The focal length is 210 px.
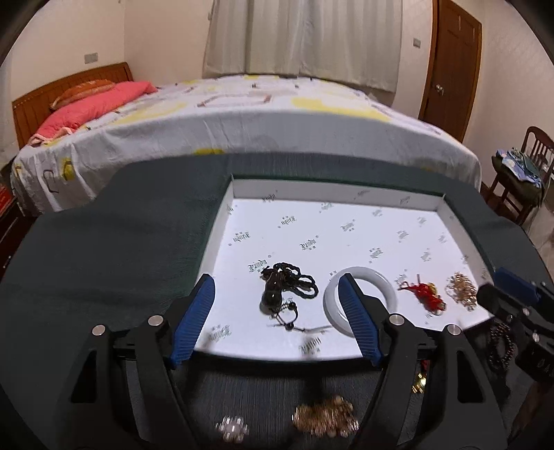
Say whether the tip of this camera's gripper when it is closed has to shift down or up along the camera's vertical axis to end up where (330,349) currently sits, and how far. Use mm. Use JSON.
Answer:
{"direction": "down", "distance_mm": 64}

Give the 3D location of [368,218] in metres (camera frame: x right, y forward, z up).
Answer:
(0.118, 0.261, 0.007)

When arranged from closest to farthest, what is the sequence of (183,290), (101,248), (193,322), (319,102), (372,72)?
(193,322) < (183,290) < (101,248) < (319,102) < (372,72)

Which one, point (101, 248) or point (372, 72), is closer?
point (101, 248)

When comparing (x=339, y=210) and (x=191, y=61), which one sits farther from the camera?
(x=191, y=61)

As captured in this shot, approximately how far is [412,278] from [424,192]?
0.494 feet

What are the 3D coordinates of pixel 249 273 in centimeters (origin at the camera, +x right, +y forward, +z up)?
(-2.6, 19.6, -4.7)

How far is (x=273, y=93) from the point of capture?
667 millimetres

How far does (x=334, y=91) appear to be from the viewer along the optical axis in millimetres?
880

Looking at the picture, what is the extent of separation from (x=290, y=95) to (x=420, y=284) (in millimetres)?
661

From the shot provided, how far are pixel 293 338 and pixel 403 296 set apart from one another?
0.116 metres

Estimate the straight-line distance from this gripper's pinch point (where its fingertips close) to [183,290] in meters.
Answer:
0.100

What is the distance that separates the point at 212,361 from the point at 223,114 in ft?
1.514

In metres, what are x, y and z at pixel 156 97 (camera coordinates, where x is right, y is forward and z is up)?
(-0.644, 0.855, 0.674)

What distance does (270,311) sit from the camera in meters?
0.168

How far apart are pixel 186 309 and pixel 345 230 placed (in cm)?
20.3

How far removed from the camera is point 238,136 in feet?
1.444

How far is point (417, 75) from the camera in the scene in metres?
1.329

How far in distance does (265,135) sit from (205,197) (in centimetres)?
23.1

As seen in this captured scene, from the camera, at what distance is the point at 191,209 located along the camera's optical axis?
10.32 inches

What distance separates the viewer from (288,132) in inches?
17.19

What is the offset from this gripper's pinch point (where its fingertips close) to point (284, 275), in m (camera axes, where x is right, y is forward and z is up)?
(0.006, 0.048, -0.009)

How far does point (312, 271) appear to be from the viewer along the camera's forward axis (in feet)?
0.655

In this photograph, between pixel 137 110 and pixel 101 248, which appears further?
pixel 137 110

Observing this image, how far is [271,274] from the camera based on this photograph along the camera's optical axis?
0.572ft

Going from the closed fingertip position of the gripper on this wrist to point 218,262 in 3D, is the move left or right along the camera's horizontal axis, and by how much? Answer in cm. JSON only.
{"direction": "left", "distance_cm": 5.8}

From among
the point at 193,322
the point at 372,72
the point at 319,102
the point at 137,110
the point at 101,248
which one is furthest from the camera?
the point at 372,72
